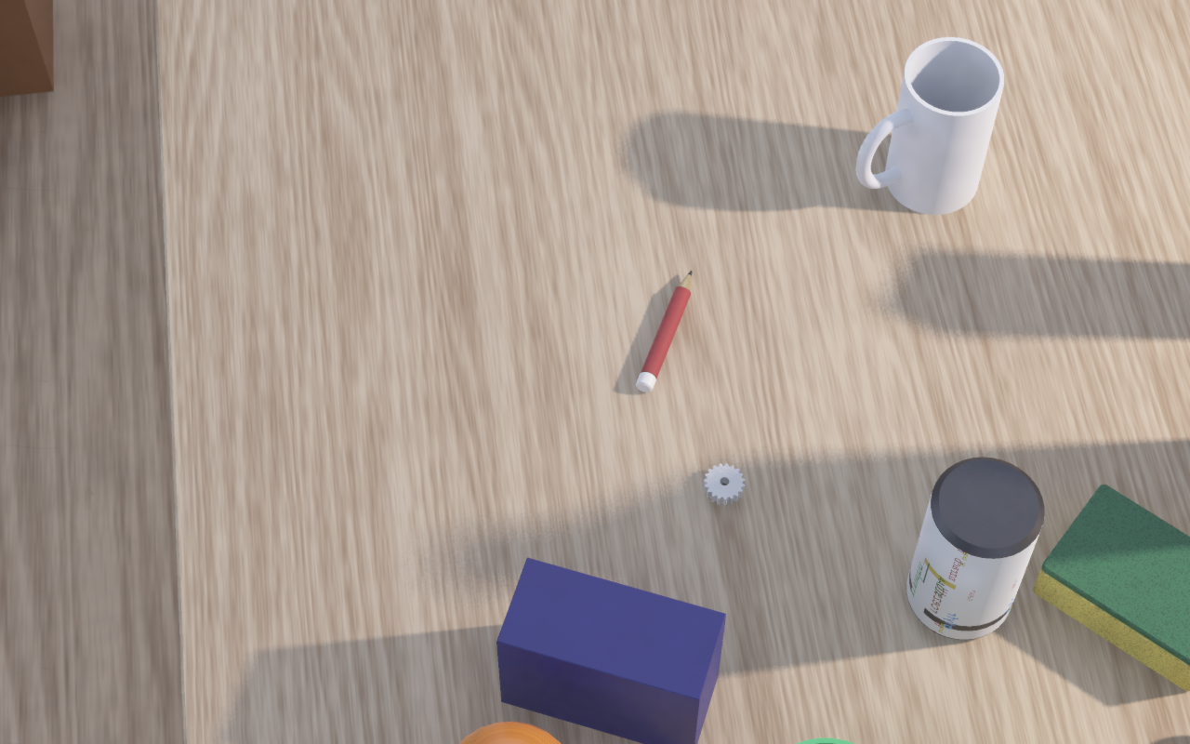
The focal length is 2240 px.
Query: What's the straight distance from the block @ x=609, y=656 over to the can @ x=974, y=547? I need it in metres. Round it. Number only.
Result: 0.2
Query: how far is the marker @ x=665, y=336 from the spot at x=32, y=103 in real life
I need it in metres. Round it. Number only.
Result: 1.2
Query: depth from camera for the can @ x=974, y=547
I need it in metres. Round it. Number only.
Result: 1.3
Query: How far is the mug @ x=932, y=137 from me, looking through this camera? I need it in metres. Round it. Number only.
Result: 1.5
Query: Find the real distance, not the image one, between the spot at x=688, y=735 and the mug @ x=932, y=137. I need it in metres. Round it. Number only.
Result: 0.4
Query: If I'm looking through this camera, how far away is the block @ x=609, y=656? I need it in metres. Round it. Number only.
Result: 1.3
